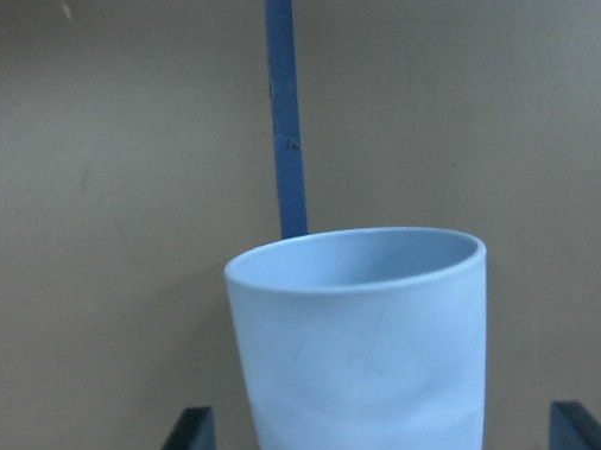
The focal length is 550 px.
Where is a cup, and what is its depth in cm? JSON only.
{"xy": [360, 323], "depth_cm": 15.4}
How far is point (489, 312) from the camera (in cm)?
22.7
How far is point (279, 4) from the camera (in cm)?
21.0
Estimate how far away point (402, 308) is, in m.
0.16
